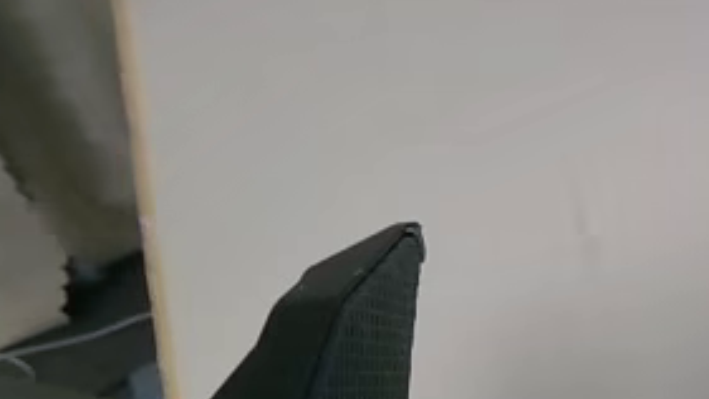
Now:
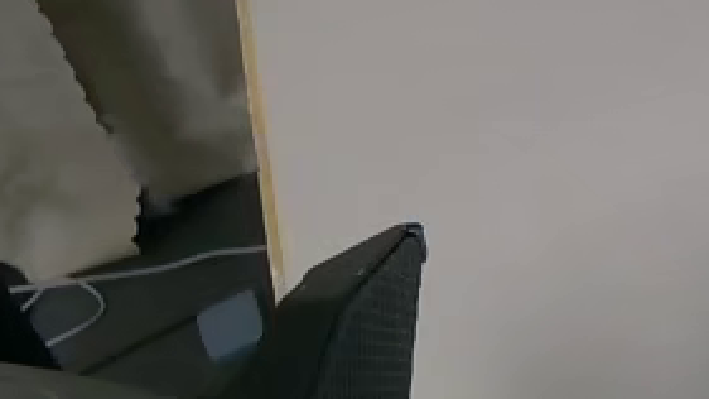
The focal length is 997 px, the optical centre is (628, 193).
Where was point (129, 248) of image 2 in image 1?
[58, 318]
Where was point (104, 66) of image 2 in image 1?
[22, 136]
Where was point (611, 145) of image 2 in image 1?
[462, 79]
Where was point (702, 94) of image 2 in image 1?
[541, 33]
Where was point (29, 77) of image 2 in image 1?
out of view
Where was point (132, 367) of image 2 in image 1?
out of view
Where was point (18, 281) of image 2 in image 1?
out of view
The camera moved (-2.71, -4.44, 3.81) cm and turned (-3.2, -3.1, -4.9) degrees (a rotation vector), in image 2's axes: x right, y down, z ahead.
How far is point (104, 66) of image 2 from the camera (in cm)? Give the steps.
In image 1: (22, 136)
Lens distortion: small
Without the rotation = (22, 136) rotated by (3.2, 3.1, 4.9) degrees = (99, 34)
Parallax in y = 34 - 66 = -32 px
Pixels from centre = 34 - 193 = -159 px
Depth = (focal length * move down - pixels from centre * move ahead) / parallax = (997 * (-4.44) - (-159) * 3.81) / (-32) = (-4426.68 - (-605.79)) / (-32) = -3820.89 / (-32) = 119.4 cm
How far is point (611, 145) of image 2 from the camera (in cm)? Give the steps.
In image 1: (462, 79)
Lens distortion: small
Without the rotation = (462, 79) rotated by (3.2, 3.1, 4.9) degrees = (529, 12)
Parallax in y = 12 - 145 = -133 px
Pixels from centre = 12 - 193 = -181 px
Depth = (focal length * move down - pixels from centre * move ahead) / parallax = (997 * (-4.44) - (-181) * 3.81) / (-133) = (-4426.68 - (-689.61)) / (-133) = -3737.07 / (-133) = 28.1 cm
